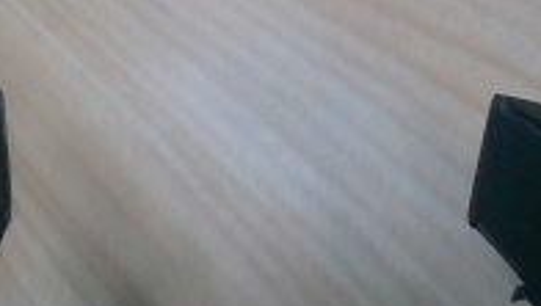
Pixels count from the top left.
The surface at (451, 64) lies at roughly 6.1 inches from the camera.
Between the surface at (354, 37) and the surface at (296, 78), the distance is 0.8 inches.
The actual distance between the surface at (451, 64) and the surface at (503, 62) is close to 0.5 inches.
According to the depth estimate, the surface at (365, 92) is 5.9 inches from the camera.
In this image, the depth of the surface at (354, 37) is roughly 6.3 inches.
